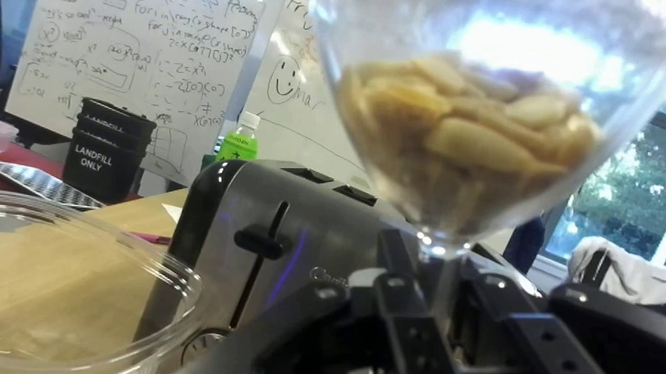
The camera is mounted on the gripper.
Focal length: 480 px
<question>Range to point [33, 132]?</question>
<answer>185.0 centimeters or so.</answer>
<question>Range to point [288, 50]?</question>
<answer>118.3 centimeters or so.</answer>
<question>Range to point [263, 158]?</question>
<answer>119.6 centimeters or so.</answer>
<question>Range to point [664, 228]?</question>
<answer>352.2 centimeters or so.</answer>
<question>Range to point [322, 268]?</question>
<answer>32.6 centimeters or so.</answer>
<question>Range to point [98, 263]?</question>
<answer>54.2 centimeters or so.</answer>
